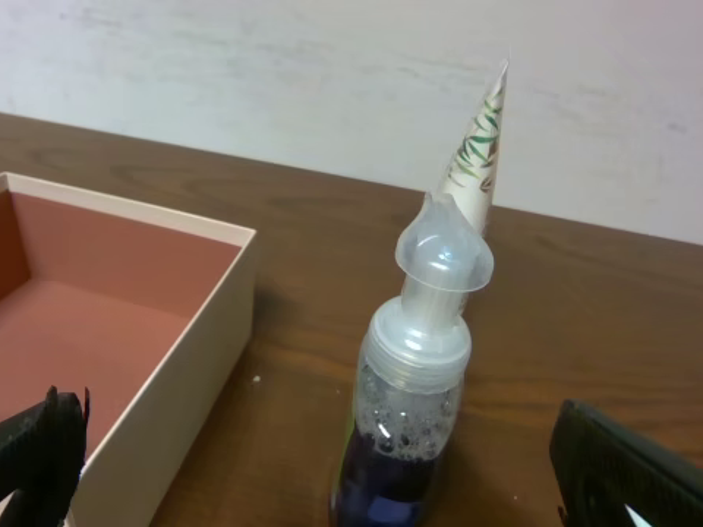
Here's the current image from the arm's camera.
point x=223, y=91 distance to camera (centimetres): 57
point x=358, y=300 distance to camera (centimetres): 41
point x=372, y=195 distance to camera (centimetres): 58
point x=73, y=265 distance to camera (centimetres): 34
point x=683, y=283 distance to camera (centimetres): 52
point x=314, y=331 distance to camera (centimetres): 37
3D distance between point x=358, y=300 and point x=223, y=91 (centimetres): 33
